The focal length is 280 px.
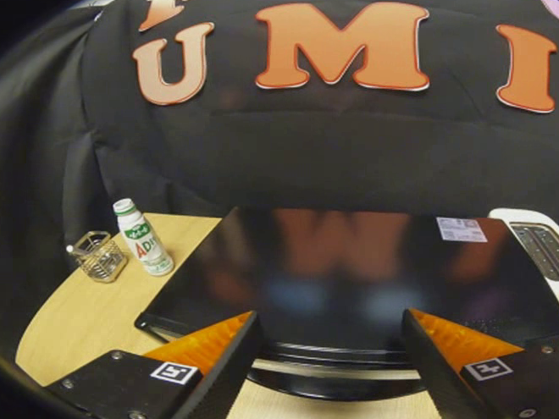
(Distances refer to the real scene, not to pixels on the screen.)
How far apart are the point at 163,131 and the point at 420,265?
2.547ft

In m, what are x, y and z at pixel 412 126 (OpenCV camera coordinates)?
(0.278, -0.211, 0.522)

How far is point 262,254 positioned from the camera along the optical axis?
27.5 centimetres

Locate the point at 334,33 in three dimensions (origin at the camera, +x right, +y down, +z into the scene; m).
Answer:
(0.092, -0.425, 0.458)

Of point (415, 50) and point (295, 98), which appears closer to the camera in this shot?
point (415, 50)

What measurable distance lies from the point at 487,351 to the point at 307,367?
4.65 inches

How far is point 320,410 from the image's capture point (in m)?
0.25

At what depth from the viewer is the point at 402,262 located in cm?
23.8

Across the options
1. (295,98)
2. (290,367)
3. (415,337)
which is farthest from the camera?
(295,98)

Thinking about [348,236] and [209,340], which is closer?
[209,340]

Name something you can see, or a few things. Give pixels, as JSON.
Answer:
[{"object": "dark curved band", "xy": [333, 385]}]

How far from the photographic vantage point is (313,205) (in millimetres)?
715

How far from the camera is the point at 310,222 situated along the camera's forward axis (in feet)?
1.08

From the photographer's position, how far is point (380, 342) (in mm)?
159

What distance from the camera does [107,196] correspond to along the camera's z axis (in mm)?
965

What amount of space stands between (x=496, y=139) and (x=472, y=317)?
20.82 inches

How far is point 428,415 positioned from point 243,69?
31.55 inches

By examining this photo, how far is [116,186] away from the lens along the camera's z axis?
94.5cm
